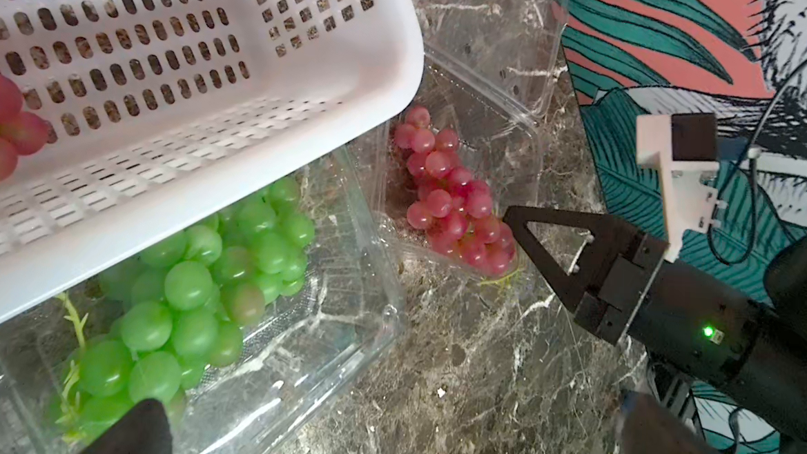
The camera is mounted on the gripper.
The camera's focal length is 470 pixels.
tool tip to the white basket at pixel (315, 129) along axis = 11.8 centimeters.
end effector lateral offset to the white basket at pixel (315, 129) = Left 3.2 centimeters.
